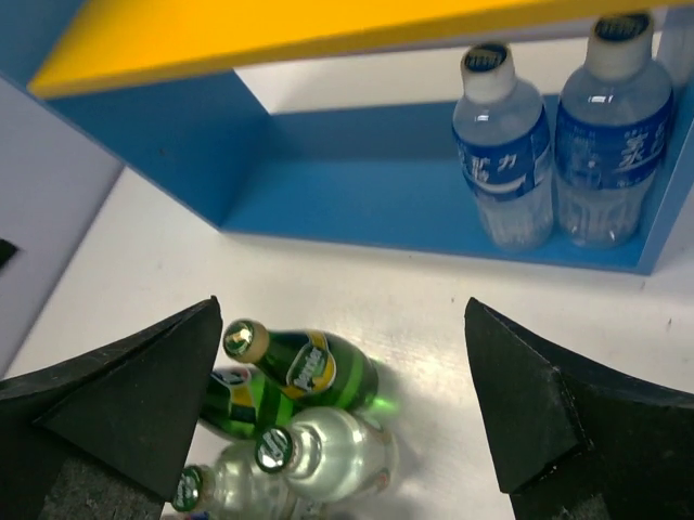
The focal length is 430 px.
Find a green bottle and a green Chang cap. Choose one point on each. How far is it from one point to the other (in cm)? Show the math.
Green bottle: pixel (317, 367), depth: about 32.4 cm
Green Chang cap: pixel (273, 446), depth: about 25.5 cm
Difference in the image plane: about 3.6 cm
Depth difference = 32.4 - 25.5 = 6.9 cm
Straight-line distance = sqrt(difference in the image plane^2 + depth difference^2) = sqrt(3.6^2 + 6.9^2) = 7.8 cm
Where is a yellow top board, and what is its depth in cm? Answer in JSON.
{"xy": [119, 43], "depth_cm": 33.0}
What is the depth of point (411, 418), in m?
0.391
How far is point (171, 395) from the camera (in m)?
0.111
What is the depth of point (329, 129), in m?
0.581
